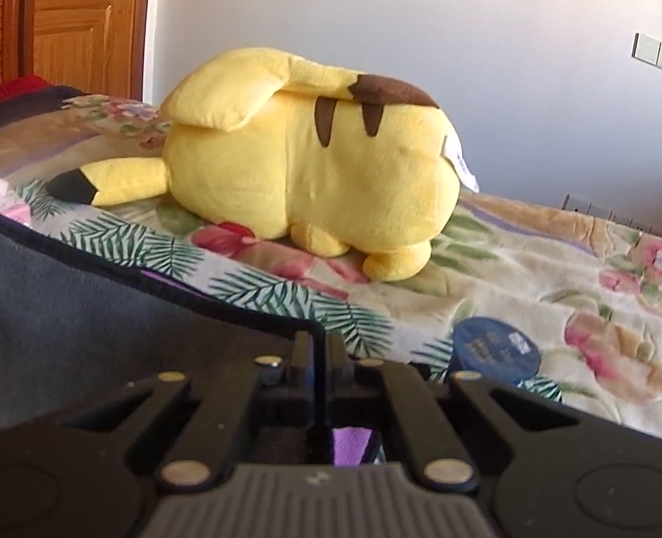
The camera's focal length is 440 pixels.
Query: Need depth of the spot at x=342, y=192 from the camera. In centimeters, please.
Result: 48.2 cm
Query: Estimate how far from the lens the spot at x=464, y=171 is. In centimeters, please.
Result: 48.2 cm
Query: which of the spot at x=313, y=32 and the spot at x=111, y=492 does the camera see from farther away
Result: the spot at x=313, y=32
